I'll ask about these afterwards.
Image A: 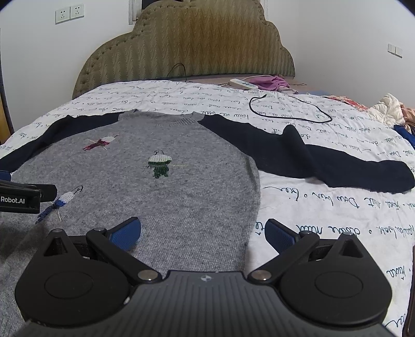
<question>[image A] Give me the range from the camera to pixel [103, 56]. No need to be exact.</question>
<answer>80 cm</answer>
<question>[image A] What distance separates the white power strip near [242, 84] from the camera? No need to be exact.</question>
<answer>96 cm</answer>
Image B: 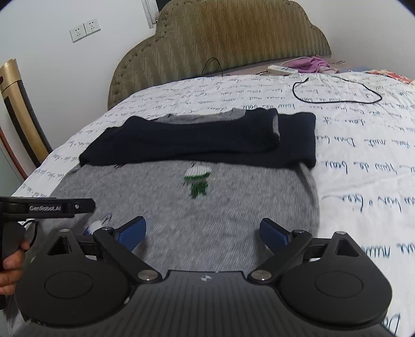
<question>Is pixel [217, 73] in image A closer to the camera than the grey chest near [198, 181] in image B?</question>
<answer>no</answer>
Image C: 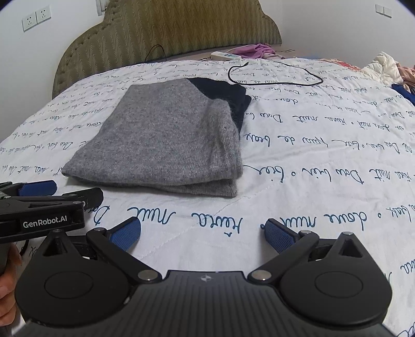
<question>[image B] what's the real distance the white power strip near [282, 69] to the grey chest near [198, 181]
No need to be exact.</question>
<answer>87 cm</answer>
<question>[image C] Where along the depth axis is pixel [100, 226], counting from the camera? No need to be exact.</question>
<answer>16 cm</answer>
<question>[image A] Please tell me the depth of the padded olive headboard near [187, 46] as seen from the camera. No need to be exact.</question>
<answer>105 cm</answer>
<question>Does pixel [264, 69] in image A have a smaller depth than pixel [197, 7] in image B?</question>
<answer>no</answer>
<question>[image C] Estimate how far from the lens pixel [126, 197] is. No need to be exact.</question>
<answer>19 cm</answer>
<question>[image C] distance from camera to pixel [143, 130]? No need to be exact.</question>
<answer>22 cm</answer>
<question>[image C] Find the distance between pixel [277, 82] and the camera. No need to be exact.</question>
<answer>42 cm</answer>
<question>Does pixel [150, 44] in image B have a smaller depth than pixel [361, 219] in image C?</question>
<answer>no</answer>
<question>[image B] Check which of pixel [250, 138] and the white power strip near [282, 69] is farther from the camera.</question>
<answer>the white power strip near [282, 69]</answer>
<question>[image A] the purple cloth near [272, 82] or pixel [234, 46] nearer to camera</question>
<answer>the purple cloth near [272, 82]</answer>
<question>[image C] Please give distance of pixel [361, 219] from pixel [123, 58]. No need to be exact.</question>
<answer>120 cm</answer>
